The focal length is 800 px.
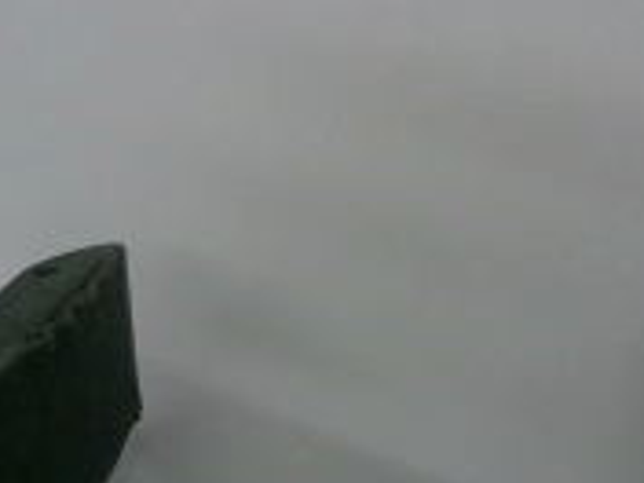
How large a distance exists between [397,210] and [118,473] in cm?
5.7

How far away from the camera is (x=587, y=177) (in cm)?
12.3

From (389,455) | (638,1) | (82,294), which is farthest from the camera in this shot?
(638,1)

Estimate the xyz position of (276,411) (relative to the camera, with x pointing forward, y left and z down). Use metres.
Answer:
(0.119, 0.007, 0.025)

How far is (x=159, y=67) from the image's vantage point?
139 mm

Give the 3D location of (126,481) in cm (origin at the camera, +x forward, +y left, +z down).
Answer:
(11.8, 2.8, 3.5)

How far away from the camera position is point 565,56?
0.438ft

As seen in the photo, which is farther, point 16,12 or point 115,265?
point 16,12

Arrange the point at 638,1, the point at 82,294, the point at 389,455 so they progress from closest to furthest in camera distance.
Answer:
the point at 82,294 → the point at 389,455 → the point at 638,1

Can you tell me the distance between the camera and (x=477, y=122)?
129 millimetres

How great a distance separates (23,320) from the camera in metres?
0.076

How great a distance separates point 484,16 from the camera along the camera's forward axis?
138 mm

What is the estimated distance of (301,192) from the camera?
12.6cm

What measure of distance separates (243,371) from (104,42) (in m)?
0.065

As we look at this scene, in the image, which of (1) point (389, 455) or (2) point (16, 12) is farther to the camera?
(2) point (16, 12)

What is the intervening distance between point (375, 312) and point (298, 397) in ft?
0.056

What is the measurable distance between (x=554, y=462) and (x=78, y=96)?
0.320 ft

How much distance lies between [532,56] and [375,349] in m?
0.057

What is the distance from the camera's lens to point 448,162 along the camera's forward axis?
126 millimetres

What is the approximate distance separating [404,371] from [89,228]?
5.5 centimetres

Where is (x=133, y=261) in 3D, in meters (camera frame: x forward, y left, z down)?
(0.128, 0.030, 0.003)

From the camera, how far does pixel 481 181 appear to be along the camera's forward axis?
0.406 ft

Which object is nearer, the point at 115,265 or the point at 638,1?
the point at 115,265
